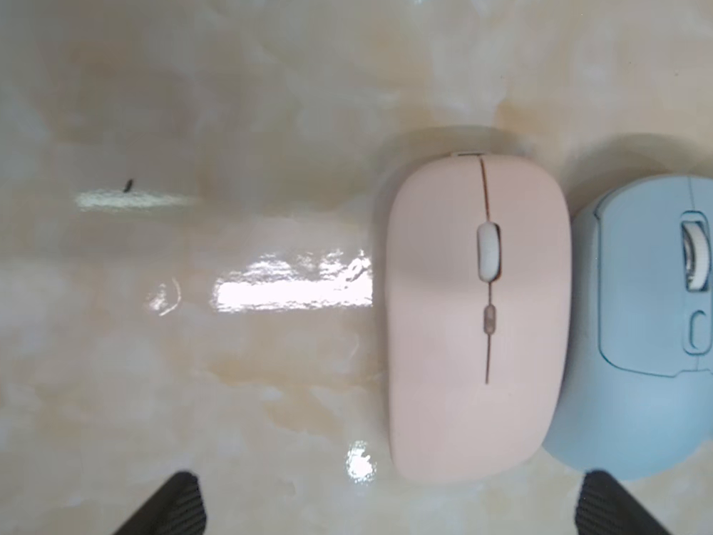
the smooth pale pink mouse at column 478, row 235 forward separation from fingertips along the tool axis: 2 inches
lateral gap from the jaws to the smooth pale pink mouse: 1 inch right
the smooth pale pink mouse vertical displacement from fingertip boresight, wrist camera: 1 inch up
